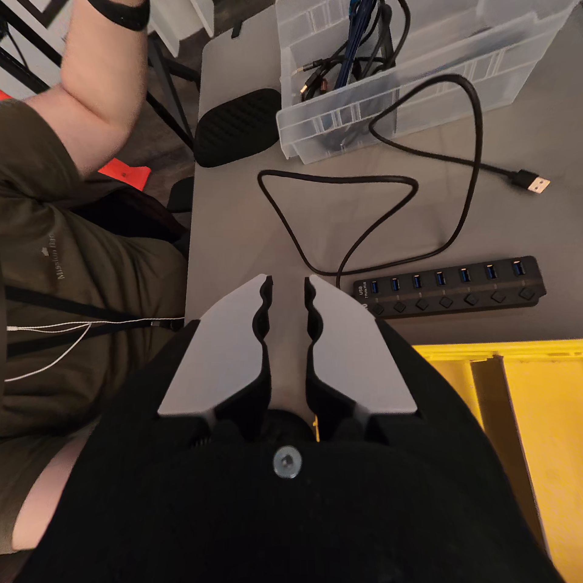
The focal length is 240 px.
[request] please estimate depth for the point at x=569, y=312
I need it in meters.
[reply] About 0.232 m
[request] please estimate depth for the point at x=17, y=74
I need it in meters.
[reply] About 1.276 m
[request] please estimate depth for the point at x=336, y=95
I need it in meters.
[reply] About 0.271 m
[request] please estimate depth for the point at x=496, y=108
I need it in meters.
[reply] About 0.302 m
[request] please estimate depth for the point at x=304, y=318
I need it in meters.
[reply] About 0.321 m
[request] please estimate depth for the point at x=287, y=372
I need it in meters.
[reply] About 0.311 m
